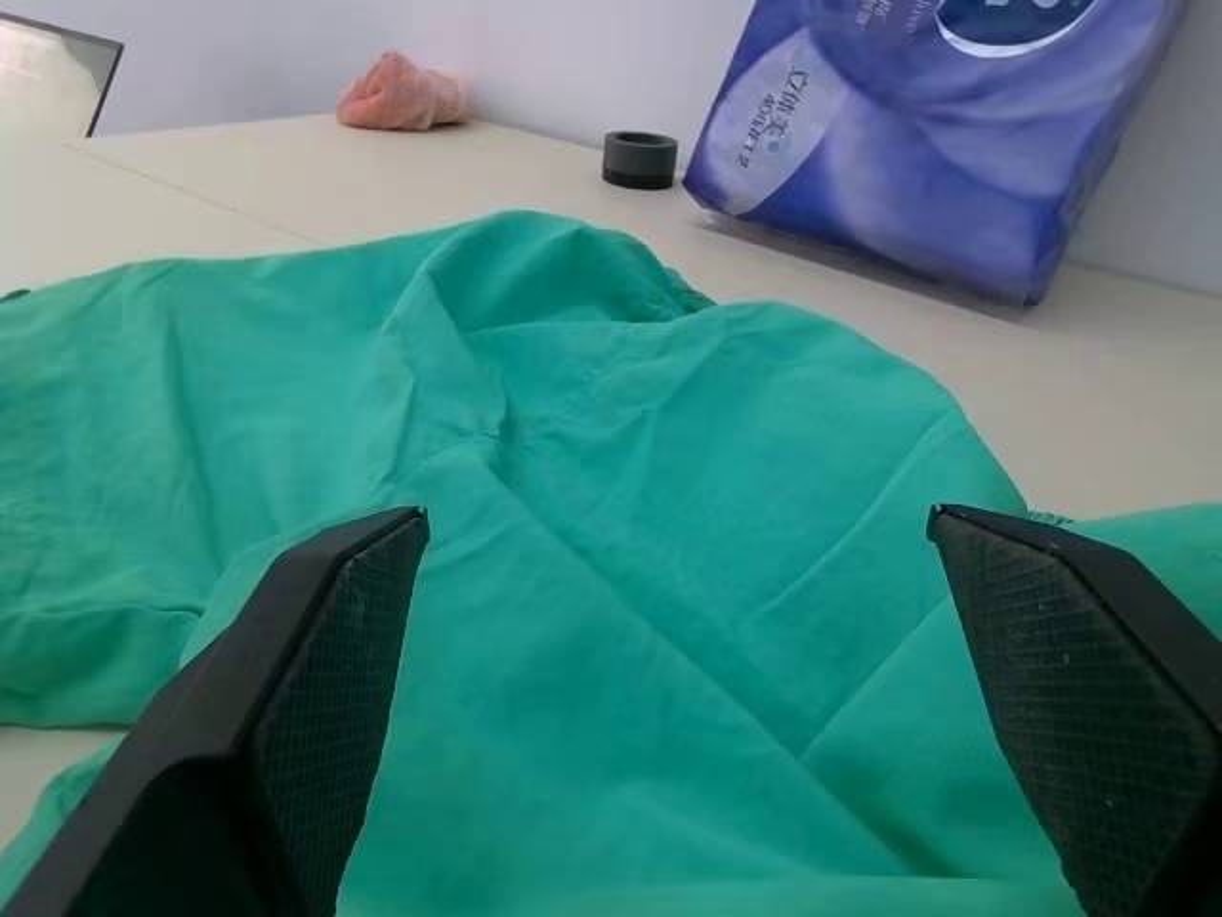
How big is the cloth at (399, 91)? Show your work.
Real span ≈ 11.7 cm
Opposite edges: (351, 89), (465, 94)
Span in pixels = sqrt((465 - 351)^2 + (94 - 89)^2) = 114 px
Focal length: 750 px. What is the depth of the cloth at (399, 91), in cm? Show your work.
Distance from the camera = focal length * real span / span in pixels = 750 * 11.7 / 114 = 77.0 cm
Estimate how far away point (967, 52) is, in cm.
43.0
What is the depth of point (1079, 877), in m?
0.072
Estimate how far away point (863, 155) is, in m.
0.457
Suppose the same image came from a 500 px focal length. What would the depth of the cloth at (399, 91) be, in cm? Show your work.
Distance from the camera = focal length * real span / span in pixels = 500 * 11.7 / 114 = 51.3 cm
